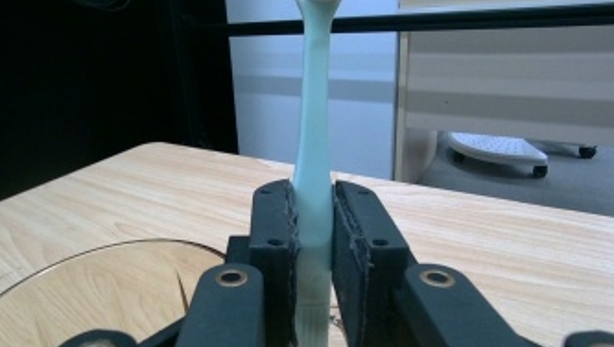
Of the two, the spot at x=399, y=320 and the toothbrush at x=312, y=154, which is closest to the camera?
the spot at x=399, y=320

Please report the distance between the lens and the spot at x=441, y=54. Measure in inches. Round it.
52 in

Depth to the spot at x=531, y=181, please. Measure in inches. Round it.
67 in

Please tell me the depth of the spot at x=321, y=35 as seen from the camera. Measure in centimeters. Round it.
10 cm

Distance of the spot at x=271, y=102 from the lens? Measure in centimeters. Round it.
167 cm

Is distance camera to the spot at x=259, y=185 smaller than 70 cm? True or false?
true

